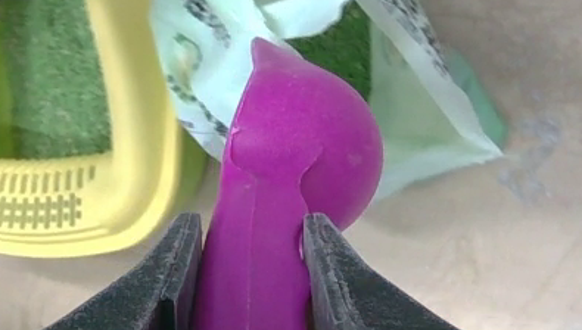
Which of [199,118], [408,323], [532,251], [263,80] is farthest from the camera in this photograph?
[532,251]

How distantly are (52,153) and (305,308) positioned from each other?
52.4cm

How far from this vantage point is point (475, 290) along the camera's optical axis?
449 millimetres

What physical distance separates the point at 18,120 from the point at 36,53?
6.8 centimetres

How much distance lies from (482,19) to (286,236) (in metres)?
0.36

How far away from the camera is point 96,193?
45.9 cm

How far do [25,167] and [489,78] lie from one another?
0.36 metres

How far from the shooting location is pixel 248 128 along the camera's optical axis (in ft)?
0.56

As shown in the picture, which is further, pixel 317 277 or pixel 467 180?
pixel 467 180

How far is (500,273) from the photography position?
44.3 centimetres

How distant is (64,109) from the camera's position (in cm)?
57.8

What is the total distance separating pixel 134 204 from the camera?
44.9cm

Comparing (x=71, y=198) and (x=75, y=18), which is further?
(x=75, y=18)

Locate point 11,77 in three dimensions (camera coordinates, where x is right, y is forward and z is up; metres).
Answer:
(-0.277, 0.616, 0.086)

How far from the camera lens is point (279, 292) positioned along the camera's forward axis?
0.12 meters

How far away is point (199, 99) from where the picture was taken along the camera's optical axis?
1.073ft

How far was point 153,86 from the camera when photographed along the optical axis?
1.429 ft

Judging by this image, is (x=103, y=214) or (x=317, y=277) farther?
(x=103, y=214)

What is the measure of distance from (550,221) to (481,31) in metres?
0.14

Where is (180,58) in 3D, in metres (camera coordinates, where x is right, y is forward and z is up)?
(-0.062, 0.351, 0.059)

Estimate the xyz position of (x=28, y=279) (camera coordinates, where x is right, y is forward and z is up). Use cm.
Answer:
(-25.7, 61.4, -11.2)

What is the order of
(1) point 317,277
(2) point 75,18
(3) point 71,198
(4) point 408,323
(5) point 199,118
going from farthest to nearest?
1. (2) point 75,18
2. (3) point 71,198
3. (5) point 199,118
4. (1) point 317,277
5. (4) point 408,323

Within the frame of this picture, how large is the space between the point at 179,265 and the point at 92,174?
1.262 feet
